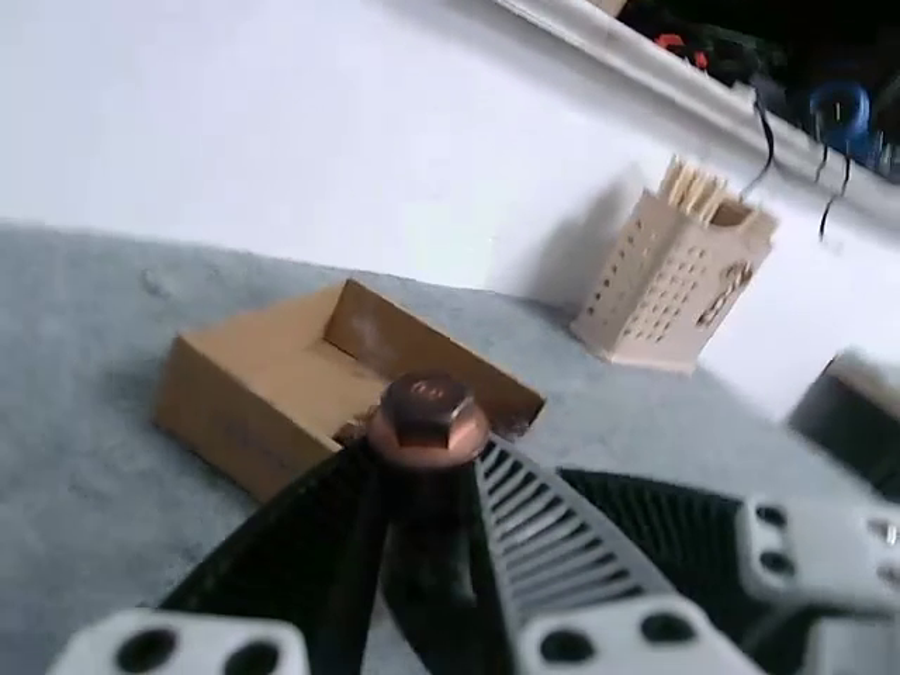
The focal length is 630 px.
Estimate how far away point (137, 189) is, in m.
0.44
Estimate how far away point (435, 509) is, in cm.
11.6
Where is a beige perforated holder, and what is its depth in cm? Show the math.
Location: (675, 281)
Edge pixels: (613, 361), (726, 192)
Span in the image = √((726 − 613)² + (361 − 192)²) = 203 px
Physical span ≈ 19.6 cm
Depth = focal length × physical span ÷ span in the image = 630 × 19.6 ÷ 203 = 60.8 cm
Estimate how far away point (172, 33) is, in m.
0.39
